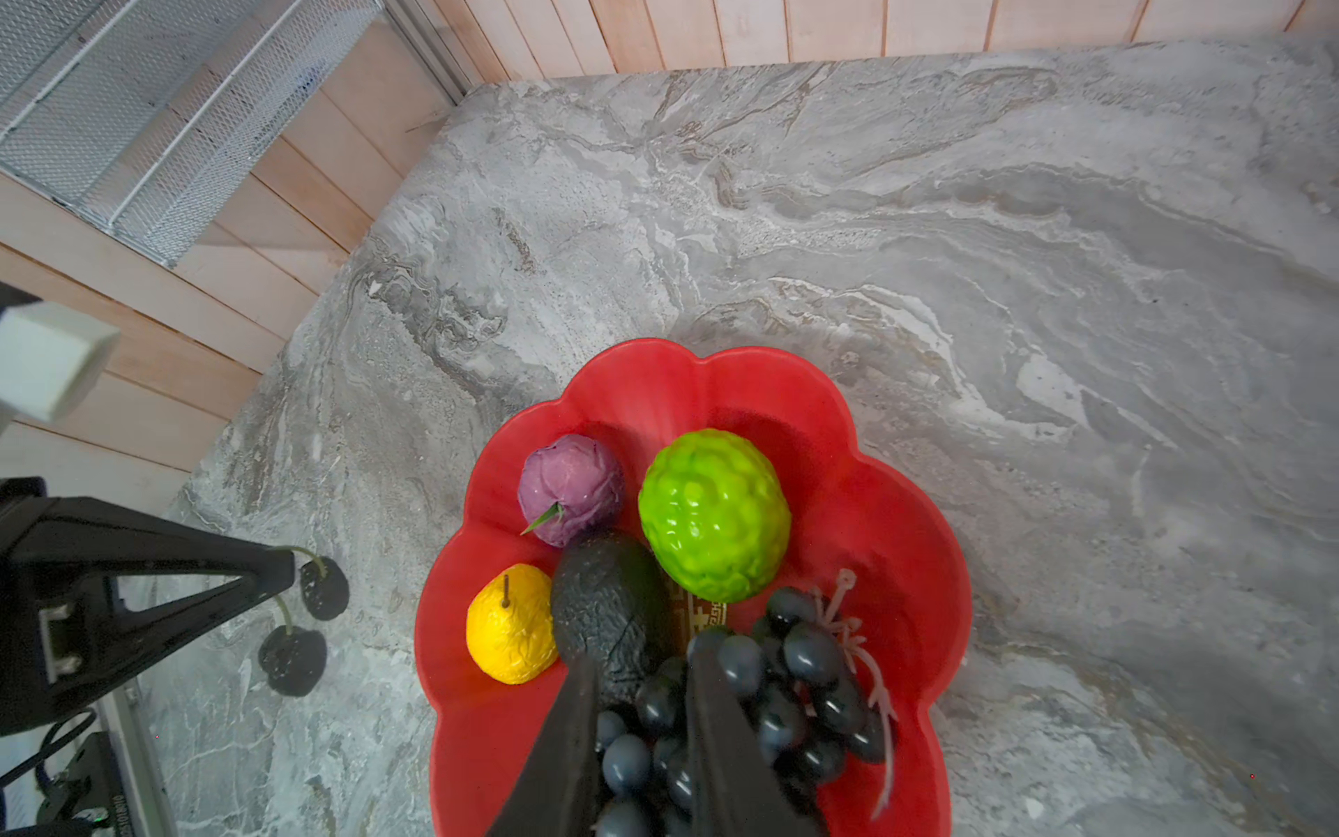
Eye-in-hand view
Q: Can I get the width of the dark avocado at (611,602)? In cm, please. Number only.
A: 5.4
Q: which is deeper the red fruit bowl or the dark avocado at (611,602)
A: red fruit bowl
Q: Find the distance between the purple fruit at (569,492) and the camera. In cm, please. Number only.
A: 23.7
